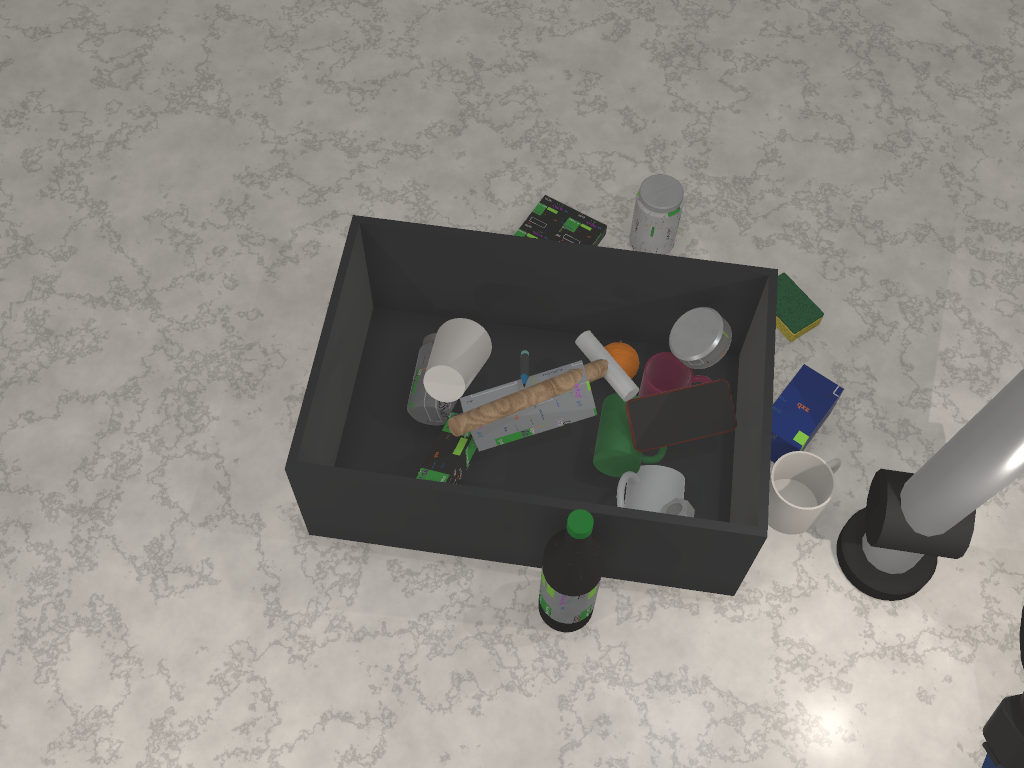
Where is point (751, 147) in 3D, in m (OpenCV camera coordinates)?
(0.414, -0.408, 1.977)

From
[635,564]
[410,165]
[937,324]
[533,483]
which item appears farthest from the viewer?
[410,165]

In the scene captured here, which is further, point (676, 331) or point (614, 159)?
point (614, 159)

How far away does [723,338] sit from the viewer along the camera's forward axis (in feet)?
5.198

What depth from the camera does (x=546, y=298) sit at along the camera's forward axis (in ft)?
5.611

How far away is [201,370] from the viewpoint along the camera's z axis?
174.5 centimetres

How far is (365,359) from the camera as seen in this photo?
5.760 feet

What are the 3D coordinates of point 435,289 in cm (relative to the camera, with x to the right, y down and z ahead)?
(-11.6, -14.3, 173.3)

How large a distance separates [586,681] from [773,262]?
756mm

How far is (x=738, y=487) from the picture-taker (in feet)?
5.236

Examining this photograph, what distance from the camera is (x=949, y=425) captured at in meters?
1.718

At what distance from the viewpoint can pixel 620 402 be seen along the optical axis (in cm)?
160.8

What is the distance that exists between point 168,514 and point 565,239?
0.744m

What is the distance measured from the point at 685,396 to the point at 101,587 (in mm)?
846

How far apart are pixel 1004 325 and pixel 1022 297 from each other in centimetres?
6.7

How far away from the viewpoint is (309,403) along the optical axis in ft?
4.827

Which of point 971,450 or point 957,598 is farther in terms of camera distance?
point 957,598
